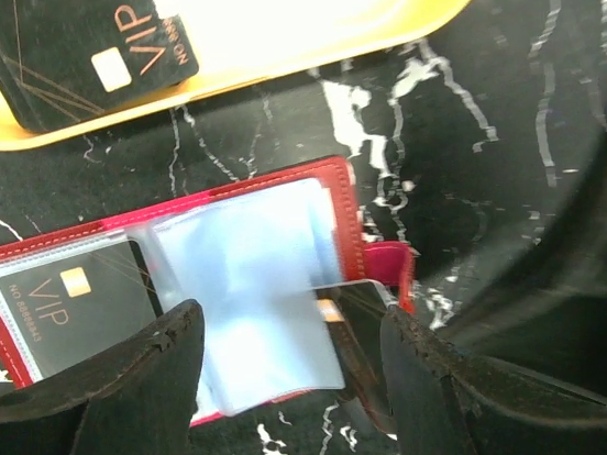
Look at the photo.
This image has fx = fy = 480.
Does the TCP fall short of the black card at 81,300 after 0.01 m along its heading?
Yes.
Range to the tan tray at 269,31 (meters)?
0.175 m.
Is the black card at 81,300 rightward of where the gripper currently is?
No.
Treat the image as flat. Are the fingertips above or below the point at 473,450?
Above.
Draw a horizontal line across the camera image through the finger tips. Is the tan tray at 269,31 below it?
No.
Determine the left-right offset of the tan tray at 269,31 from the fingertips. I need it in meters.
Left 0.008 m.
